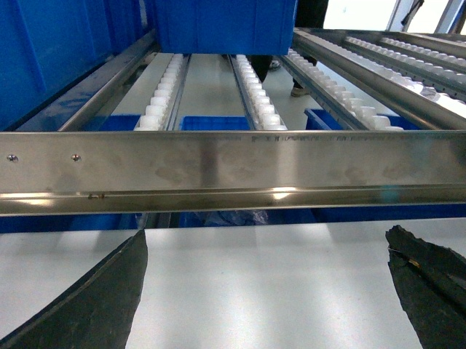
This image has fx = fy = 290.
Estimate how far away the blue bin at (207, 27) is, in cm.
68.8
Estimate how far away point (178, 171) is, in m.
0.284
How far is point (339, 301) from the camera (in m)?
0.340
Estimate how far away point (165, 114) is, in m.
0.409
